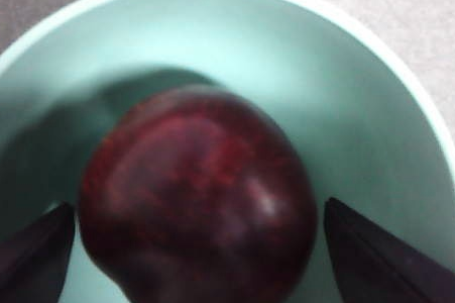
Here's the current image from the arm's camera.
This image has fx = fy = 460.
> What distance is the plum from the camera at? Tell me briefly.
9.7 centimeters, roughly.
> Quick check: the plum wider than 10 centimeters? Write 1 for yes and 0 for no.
0
